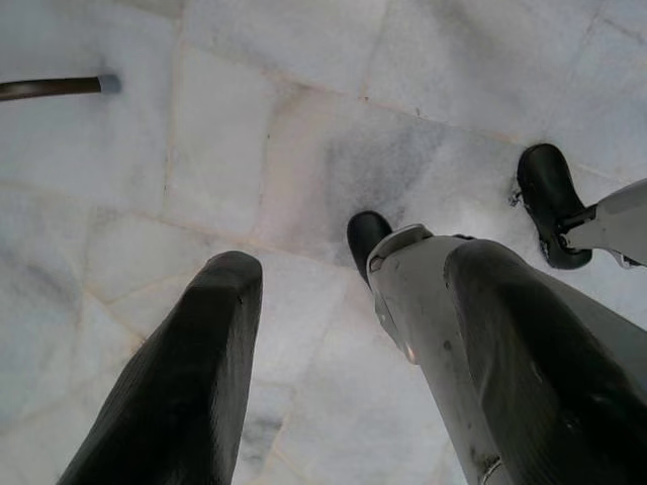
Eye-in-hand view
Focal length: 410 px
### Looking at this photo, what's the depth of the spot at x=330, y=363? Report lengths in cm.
It's 69.1cm away.

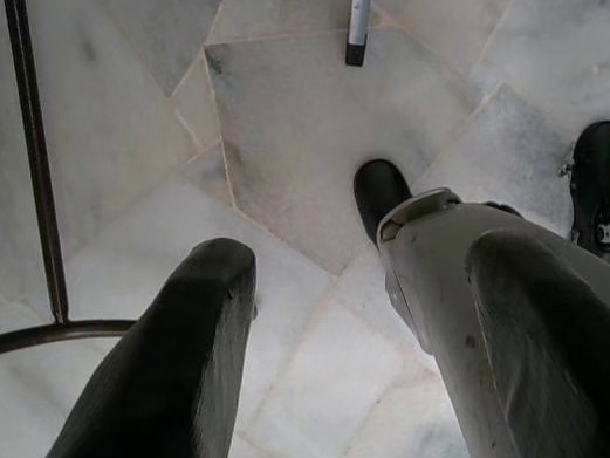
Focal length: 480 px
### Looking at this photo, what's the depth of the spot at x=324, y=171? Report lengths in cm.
It's 62.9cm away.

